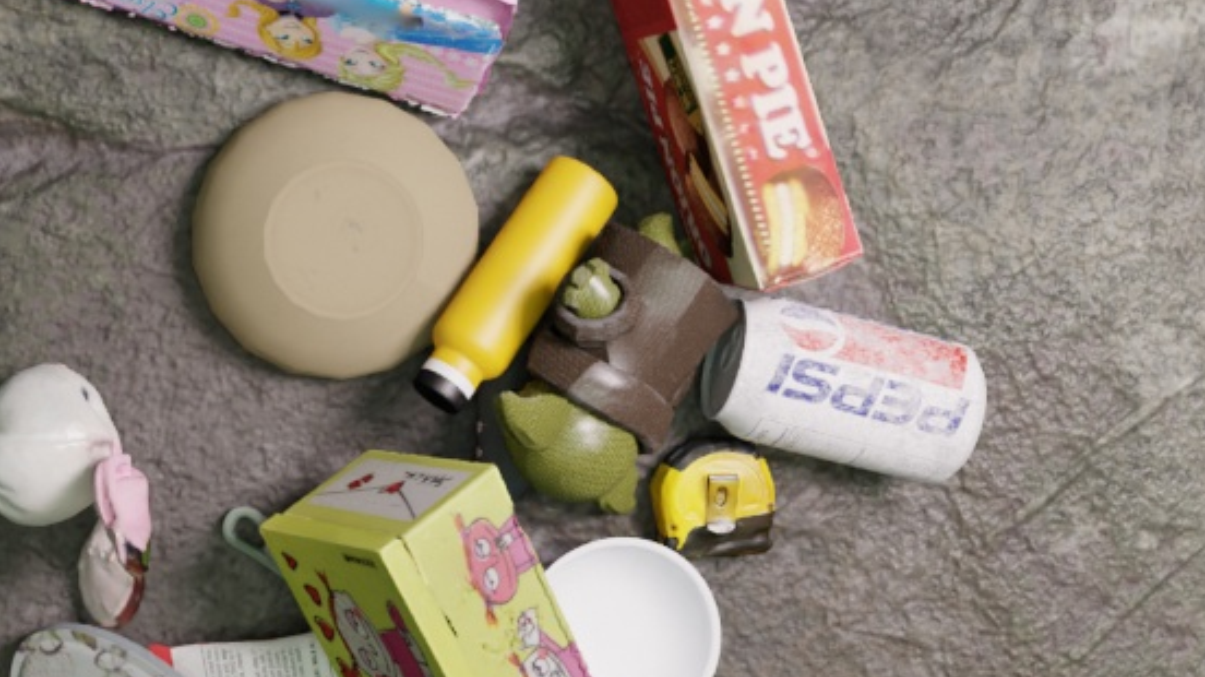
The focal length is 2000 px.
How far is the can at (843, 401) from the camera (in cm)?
106.9
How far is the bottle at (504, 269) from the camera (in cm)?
103.5
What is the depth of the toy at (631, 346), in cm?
102.7
